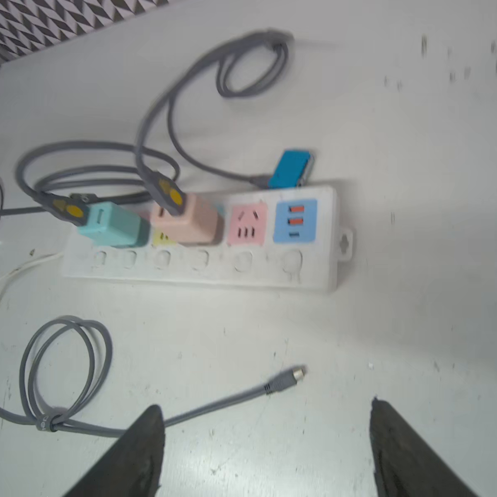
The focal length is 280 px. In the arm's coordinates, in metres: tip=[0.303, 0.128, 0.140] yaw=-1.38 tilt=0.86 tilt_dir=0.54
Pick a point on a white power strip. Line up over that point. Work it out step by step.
White power strip: at (201, 276)
Where the gripper would land: (320, 386)
Gap right in the image ≈ -0.091 m
Gap up in the image ≈ 0.083 m
Image right, in the arm's axes = (cos(yaw), sin(yaw)) = (cos(-1.38), sin(-1.38)) = (0.190, -0.982)
Image up, in the arm's axes = (-sin(yaw), cos(yaw)) = (0.982, 0.190)
Move = gap right × image right + gap up × image up = -0.091 × (0.190, -0.982) + 0.083 × (0.982, 0.190) = (0.064, 0.105) m
New position = tip + move = (0.303, 0.128) + (0.064, 0.105) = (0.367, 0.233) m
Distance to move = √(0.064² + 0.105²) = 0.123 m
Lined up already (within 0.02 m)? 0.123 ≥ 0.02, so no
